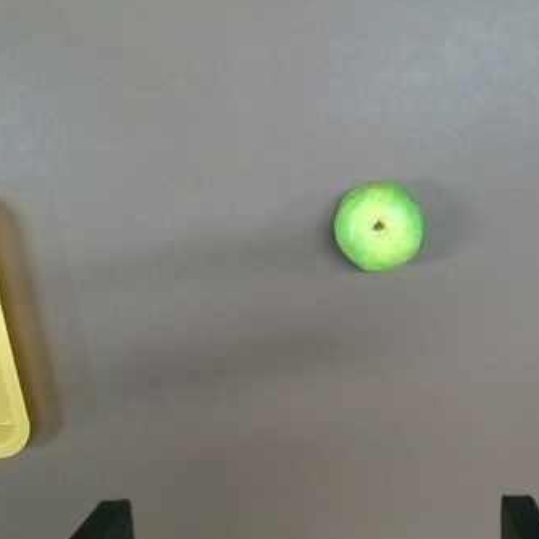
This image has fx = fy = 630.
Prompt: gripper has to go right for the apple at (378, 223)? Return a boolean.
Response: True

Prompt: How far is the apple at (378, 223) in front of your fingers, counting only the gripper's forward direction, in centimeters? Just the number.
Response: 36.1

